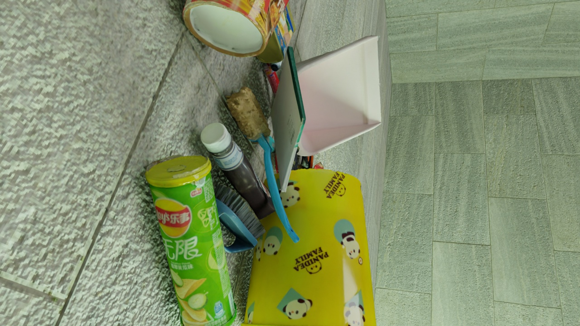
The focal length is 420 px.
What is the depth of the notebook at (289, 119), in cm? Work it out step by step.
Edge pixels: (289, 46), (281, 191)
Actual size across the line of sight ≈ 24.1 cm
Apparent size = √((289 − 281)² + (191 − 46)²) = 145 px
Distance from the camera = focal length × actual size / apparent size = 420 × 24.1 / 145 = 69.8 cm
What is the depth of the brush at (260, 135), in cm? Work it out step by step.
Edge pixels: (233, 93), (299, 239)
Actual size across the line of sight ≈ 24.2 cm
Apparent size = √((299 − 233)² + (239 − 93)²) = 160 px
Distance from the camera = focal length × actual size / apparent size = 420 × 24.2 / 160 = 63.5 cm
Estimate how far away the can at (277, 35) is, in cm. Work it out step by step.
Edge pixels: (289, 4), (257, 59)
Actual size across the line of sight ≈ 11.1 cm
Apparent size = √((289 − 257)² + (59 − 4)²) = 64 px
Distance from the camera = focal length × actual size / apparent size = 420 × 11.1 / 64 = 72.8 cm
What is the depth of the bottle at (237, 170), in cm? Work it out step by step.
Edge pixels: (207, 125), (268, 215)
Actual size across the line of sight ≈ 15.9 cm
Apparent size = √((268 − 207)² + (215 − 125)²) = 109 px
Distance from the camera = focal length × actual size / apparent size = 420 × 15.9 / 109 = 61.3 cm
